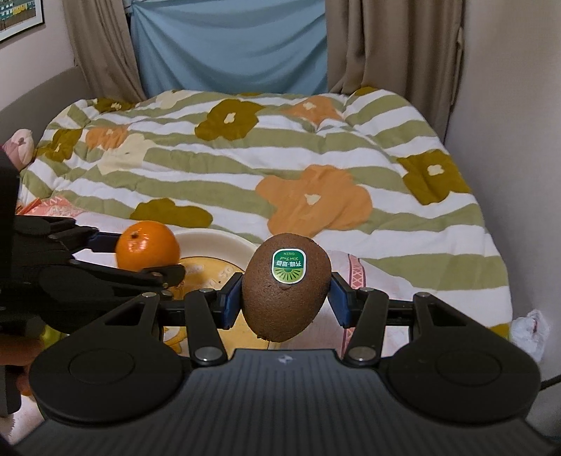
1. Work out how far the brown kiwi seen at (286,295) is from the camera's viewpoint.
Depth: 5 in.
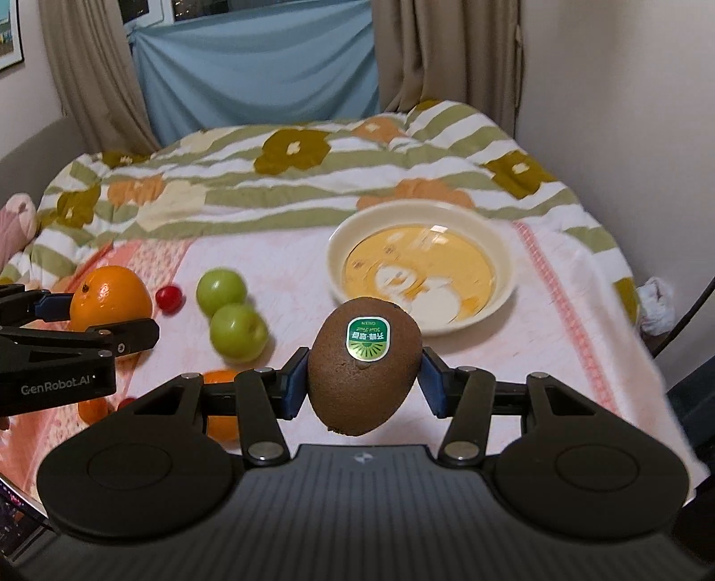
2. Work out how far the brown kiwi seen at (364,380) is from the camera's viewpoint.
Depth: 5 in.
